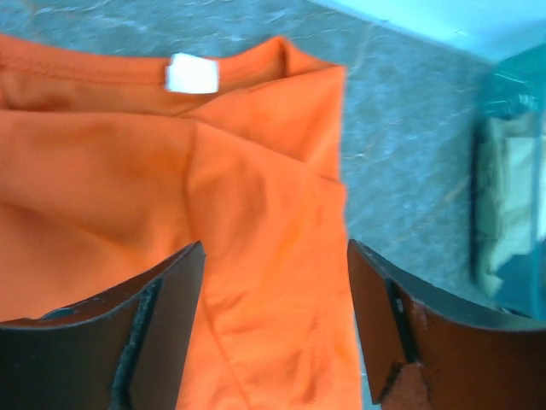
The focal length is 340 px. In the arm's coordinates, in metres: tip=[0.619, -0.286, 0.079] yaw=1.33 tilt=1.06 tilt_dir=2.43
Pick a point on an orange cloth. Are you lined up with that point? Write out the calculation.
Orange cloth: pixel (124, 171)
Spot straight below the gripper: (227, 241)
Gap right in the picture: about -0.051 m
Gap up in the picture: about 0.035 m
Picture right, in the arm's axes = (cos(yaw), sin(yaw)) = (cos(1.33), sin(1.33)) = (0.238, 0.971)
Picture up, in the arm's axes = (-sin(yaw), cos(yaw)) = (-0.971, 0.238)
Move = gap right * picture right + gap up * picture up = -0.051 * (0.238, 0.971) + 0.035 * (-0.971, 0.238) = (-0.046, -0.041) m
Goal = tip + move = (0.619, -0.286) + (-0.046, -0.041) = (0.573, -0.327) m
Distance to move = sqrt((-0.046)^2 + (-0.041)^2) = 0.062 m
Lined up (within 0.02 m)? 0.062 >= 0.02, so no
